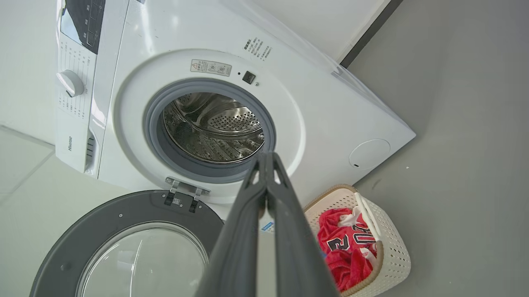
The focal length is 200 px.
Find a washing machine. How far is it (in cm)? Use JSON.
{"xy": [197, 89], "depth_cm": 45.1}
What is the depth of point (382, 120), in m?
0.495
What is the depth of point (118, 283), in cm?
46.1
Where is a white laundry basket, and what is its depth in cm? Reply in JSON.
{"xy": [342, 197], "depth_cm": 56.5}
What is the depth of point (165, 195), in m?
0.600
